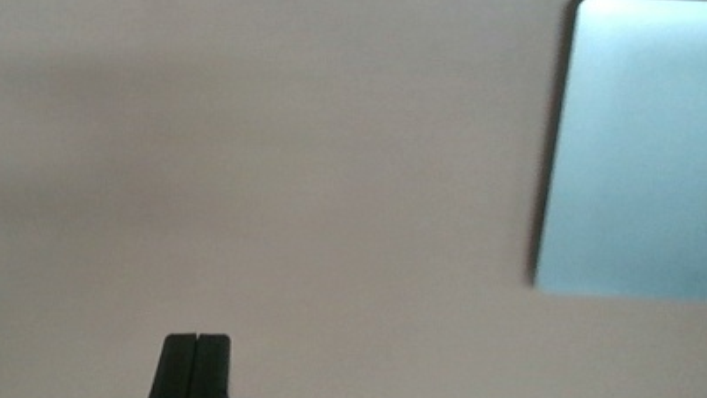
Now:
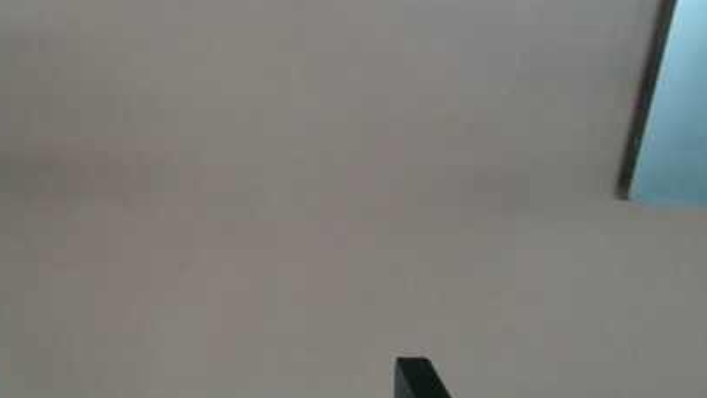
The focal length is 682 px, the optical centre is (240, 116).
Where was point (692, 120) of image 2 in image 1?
[604, 195]
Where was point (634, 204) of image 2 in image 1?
[543, 292]
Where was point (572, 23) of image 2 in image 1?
[451, 87]
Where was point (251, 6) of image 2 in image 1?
[85, 73]
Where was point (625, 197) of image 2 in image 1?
[532, 284]
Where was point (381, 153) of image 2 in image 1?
[242, 232]
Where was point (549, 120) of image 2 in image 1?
[434, 195]
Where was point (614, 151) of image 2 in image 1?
[516, 231]
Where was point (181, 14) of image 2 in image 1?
[11, 83]
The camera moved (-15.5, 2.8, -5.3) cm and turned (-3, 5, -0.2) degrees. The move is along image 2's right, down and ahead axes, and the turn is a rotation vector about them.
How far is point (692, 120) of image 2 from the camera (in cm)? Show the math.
Match in image 1: (604, 195)
Lens distortion: small
Without the rotation = (604, 195) rotated by (3, -5, 0.2) degrees = (529, 158)
Shift in x = 529 - 692 = -163 px
Pixels from centre = 529 - 240 = 289 px
Depth = (focal length × move right - pixels from centre × move ahead) / shift = (682 × (-15.5) - 289 × (-5.3)) / (-163) = (-10571 - (-1531.7)) / (-163) = -9039.3 / (-163) = 55.5 cm
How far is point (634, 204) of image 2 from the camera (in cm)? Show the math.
Match in image 1: (543, 292)
Lens distortion: small
Without the rotation = (543, 292) rotated by (3, -5, 0.2) degrees = (471, 250)
Shift in x = 471 - 634 = -163 px
Pixels from centre = 471 - 240 = 231 px
Depth = (focal length × move right - pixels from centre × move ahead) / shift = (682 × (-15.5) - 231 × (-5.3)) / (-163) = (-10571 - (-1224.3)) / (-163) = -9346.7 / (-163) = 57.3 cm
